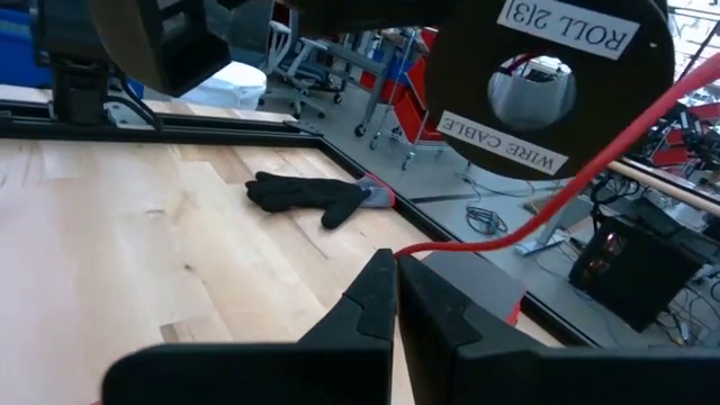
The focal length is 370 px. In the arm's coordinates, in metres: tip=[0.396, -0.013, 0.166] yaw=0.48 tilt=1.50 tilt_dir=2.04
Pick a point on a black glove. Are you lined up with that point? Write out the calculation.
Black glove: pixel (306, 196)
Spot straight below the gripper: below the image
Error right in the image ≈ -0.051 m
Error up in the image ≈ 0.352 m
Image right, in the arm's axes = (cos(yaw), sin(yaw)) = (cos(0.48), sin(0.48)) = (0.887, 0.462)
Image up, in the arm's axes = (-sin(yaw), cos(yaw)) = (-0.462, 0.887)
Move = error right × image right + error up × image up = -0.051 × (0.887, 0.462) + 0.352 × (-0.462, 0.887) = (-0.208, 0.289) m
Target = tip + move = (0.396, -0.013) + (-0.208, 0.289) = (0.188, 0.276) m
Length of the move = √((-0.208)² + 0.289²) = 0.356 m
Lined up (within 0.02 m)? 0.356 ≥ 0.02, so no
